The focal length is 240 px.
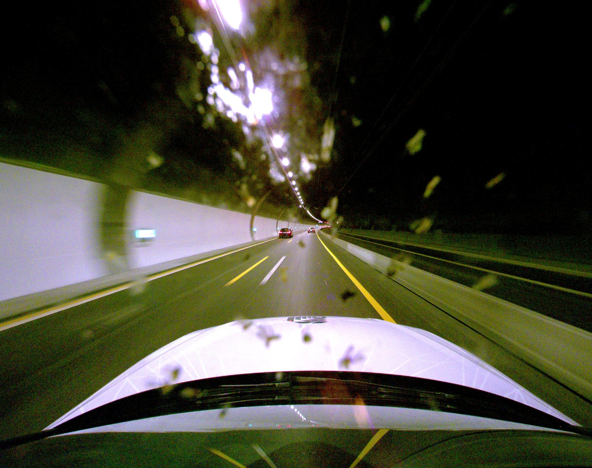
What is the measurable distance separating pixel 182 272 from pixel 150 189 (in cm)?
417

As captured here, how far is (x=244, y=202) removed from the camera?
75.5ft

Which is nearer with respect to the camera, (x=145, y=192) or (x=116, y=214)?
(x=116, y=214)

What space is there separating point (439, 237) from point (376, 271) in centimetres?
1262

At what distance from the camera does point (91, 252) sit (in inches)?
306

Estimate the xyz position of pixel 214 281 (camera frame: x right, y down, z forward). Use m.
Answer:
(-2.30, 1.33, 6.90)

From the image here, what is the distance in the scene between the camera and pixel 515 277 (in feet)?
22.1

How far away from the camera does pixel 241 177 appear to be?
18.3m

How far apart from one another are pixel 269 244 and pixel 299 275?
1525 cm

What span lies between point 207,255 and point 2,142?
348 inches

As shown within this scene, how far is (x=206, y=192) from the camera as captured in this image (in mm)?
15039

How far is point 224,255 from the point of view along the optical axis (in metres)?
13.6

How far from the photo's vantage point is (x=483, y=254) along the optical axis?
1147 cm

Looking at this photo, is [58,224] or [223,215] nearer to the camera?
[58,224]

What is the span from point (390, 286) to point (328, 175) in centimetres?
2609

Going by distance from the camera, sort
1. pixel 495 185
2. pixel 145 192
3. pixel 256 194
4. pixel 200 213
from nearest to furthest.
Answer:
pixel 145 192 → pixel 495 185 → pixel 200 213 → pixel 256 194

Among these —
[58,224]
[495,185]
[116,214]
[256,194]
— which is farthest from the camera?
[256,194]

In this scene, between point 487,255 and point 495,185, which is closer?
point 487,255

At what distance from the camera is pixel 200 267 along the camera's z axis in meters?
9.46

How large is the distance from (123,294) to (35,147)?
4.08 m

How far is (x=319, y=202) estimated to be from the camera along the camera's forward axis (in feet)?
196

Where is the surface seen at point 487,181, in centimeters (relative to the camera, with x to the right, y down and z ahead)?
(1011, -277, 1222)

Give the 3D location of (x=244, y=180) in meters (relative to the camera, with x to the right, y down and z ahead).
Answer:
(-4.14, -4.27, 19.21)
